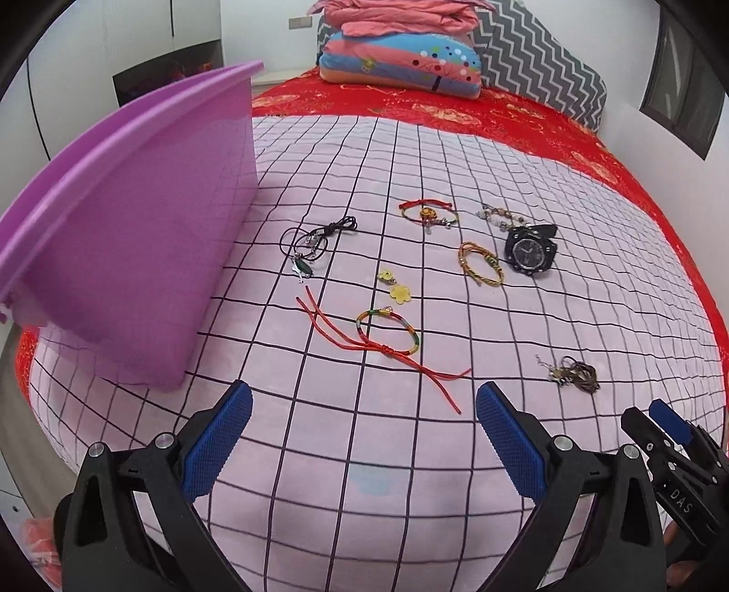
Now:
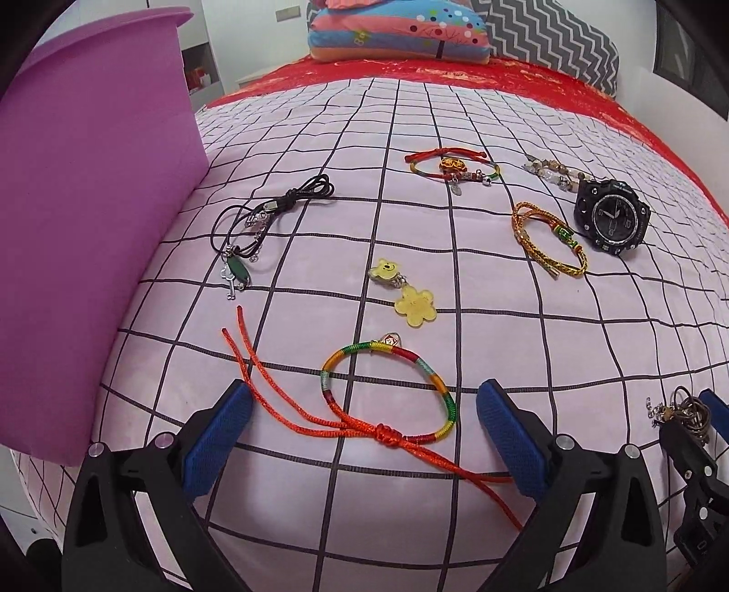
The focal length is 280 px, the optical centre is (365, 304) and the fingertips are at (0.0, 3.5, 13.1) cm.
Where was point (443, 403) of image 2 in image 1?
[413, 337]
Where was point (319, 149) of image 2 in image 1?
[342, 190]
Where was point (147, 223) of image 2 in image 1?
[226, 227]
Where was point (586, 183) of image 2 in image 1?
[513, 230]
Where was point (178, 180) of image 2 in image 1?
[243, 197]
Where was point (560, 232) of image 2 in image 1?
[489, 259]
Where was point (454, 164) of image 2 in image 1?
[429, 213]
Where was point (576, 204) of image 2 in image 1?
[506, 242]
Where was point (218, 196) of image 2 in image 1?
[275, 215]
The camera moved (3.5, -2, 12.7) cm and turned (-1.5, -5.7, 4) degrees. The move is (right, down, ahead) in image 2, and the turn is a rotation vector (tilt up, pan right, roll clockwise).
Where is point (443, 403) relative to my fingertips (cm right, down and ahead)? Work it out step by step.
Match in image 1: (413, 337)
Lens distortion: small
Corrected for the turn = (413, 337) rotated by (1.5, 5.7, -4) degrees = (444, 326)
Disparity in y = 326 - 403 = -77 px
Pixels from centre = 326 - 304 = 22 px
Depth = (focal length * move down - pixels from centre * move ahead) / disparity = (280 * (-2) - 22 * 12.7) / (-77) = (-560 - 279.4) / (-77) = -839.4 / (-77) = 10.9 cm
Right of the camera ≈ 3.3 cm
Down from the camera ≈ 4.1 cm
Offset = (right, down, depth) - fingertips = (3.3, 4.1, 10.9) - (0.0, 3.5, 13.1) = (3.3, 0.6, -2.2) cm
Would the fingertips close on that exact spot? maybe
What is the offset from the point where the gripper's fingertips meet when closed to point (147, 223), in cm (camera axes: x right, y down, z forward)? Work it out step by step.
Match in image 1: (226, 227)
Lens distortion: too large to triangulate
Estimated depth ≈ 15.2 cm
Right of the camera ≈ -15.9 cm
Down from the camera ≈ -5.9 cm
Offset = (right, down, depth) - fingertips = (-15.9, -5.9, 15.2) - (0.0, 3.5, 13.1) = (-15.9, -9.4, 2.1) cm
Would the fingertips close on that exact spot? no
